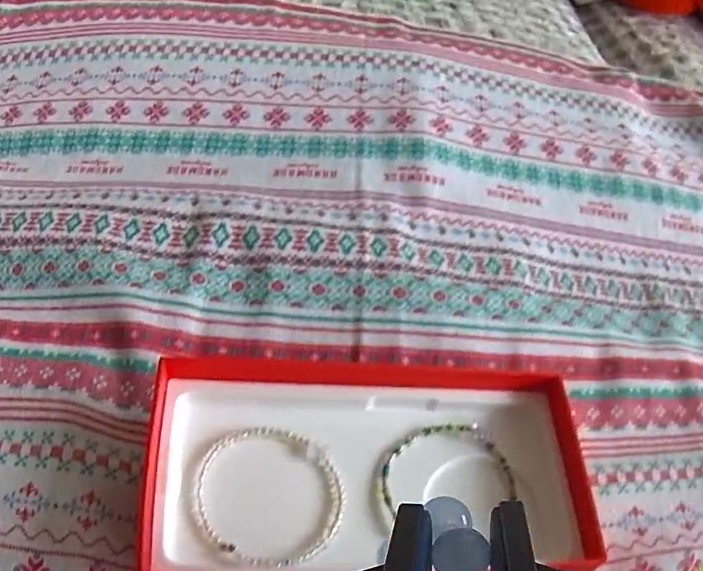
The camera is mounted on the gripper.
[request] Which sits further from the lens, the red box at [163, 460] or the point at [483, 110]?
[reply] I'd go with the point at [483, 110].
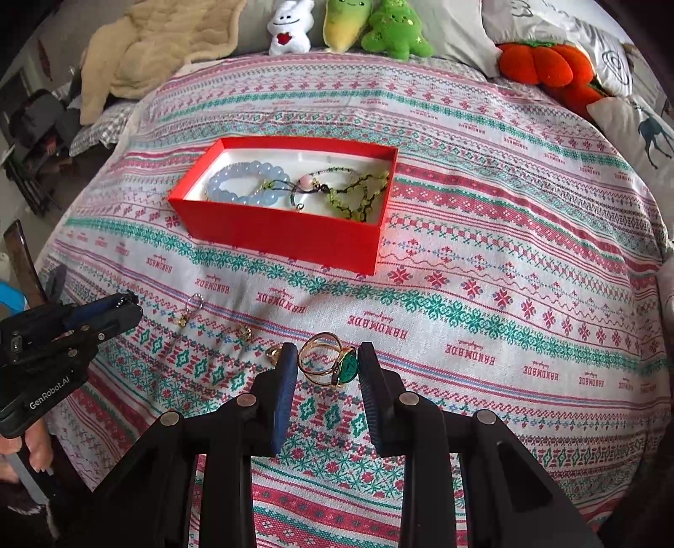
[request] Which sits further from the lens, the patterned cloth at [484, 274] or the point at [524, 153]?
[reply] I'd go with the point at [524, 153].
